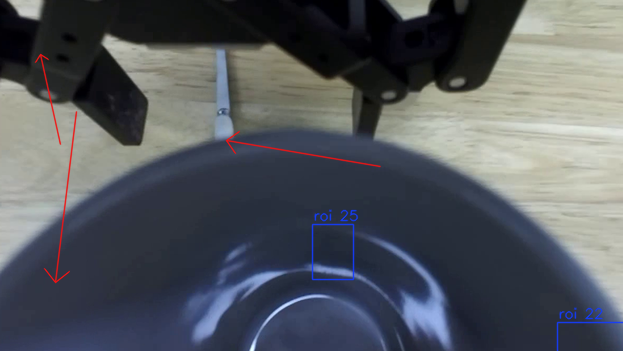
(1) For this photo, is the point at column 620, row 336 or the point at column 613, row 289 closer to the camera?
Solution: The point at column 620, row 336
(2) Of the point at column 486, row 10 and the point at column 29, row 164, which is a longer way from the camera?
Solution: The point at column 29, row 164
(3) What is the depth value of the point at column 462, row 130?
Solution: 191 mm
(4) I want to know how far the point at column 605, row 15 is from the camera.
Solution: 213 mm
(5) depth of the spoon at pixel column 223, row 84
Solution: 201 mm
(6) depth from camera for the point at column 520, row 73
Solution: 201 mm
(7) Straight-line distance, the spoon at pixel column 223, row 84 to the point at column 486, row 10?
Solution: 146 mm
